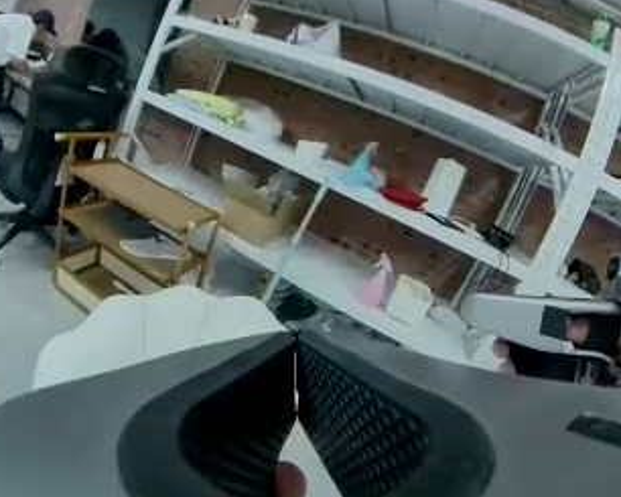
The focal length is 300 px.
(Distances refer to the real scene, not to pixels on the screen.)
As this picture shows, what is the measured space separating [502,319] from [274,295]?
1.584 metres

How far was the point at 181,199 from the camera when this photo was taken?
1217 millimetres

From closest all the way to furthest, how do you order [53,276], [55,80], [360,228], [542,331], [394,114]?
[542,331], [55,80], [53,276], [394,114], [360,228]

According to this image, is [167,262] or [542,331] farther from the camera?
[167,262]

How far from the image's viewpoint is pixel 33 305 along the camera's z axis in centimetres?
110.1

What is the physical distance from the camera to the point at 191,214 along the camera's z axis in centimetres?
113.9

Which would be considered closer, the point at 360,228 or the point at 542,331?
the point at 542,331

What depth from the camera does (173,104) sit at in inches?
49.44

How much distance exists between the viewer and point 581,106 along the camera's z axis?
4.091 feet

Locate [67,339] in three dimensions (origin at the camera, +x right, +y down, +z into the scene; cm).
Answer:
(-70.7, 30.5, 78.1)

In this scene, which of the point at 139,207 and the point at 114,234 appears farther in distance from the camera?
the point at 114,234

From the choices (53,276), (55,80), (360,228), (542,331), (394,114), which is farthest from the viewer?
(360,228)

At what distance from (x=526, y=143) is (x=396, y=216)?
52.0 cm

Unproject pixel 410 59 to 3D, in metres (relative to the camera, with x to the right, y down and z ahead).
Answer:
(0.579, -1.027, 1.459)

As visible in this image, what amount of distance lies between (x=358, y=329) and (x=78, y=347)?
126.1cm

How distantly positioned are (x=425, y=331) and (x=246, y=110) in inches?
53.22

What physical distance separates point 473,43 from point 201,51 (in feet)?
5.793

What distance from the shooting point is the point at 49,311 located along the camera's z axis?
3.717 ft

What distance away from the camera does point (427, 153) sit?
1.569 m

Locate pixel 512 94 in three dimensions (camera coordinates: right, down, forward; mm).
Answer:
(1116, -782, 1362)

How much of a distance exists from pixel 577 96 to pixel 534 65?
1.236 ft

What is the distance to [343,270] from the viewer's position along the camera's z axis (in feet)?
4.899

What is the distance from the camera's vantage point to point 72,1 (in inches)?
80.99
